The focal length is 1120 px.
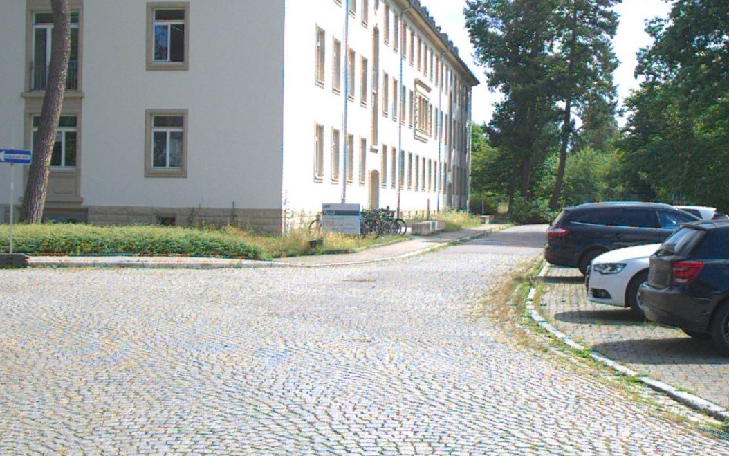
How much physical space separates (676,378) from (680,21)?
4752cm

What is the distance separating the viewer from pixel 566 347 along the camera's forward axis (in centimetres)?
1261

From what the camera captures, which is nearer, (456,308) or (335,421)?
(335,421)

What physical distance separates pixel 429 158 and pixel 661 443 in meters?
68.1

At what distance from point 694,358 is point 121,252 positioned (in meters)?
18.5

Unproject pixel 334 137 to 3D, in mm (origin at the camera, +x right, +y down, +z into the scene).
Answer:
(-1242, -3600, 46525)

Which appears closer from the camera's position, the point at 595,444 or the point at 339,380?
the point at 595,444

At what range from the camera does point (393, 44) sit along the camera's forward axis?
6082 centimetres

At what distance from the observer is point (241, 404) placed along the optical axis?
8.23 meters

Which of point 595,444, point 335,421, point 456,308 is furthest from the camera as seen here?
point 456,308

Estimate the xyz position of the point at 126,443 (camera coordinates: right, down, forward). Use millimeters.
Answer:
(-1473, 1269, 6953)

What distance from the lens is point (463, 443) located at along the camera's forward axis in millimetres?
7001

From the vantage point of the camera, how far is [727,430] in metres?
8.39

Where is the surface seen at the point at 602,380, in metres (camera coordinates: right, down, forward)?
(2.11, 1.29, 9.90)

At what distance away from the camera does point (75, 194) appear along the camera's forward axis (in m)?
39.3

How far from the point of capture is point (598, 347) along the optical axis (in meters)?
12.4

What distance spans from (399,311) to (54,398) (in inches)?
286

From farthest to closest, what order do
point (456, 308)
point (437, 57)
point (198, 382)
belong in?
point (437, 57) > point (456, 308) > point (198, 382)

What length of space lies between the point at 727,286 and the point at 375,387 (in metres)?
4.77

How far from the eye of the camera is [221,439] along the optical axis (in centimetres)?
710

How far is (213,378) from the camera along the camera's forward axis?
374 inches

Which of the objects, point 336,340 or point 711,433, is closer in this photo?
point 711,433

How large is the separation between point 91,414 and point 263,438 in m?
1.62
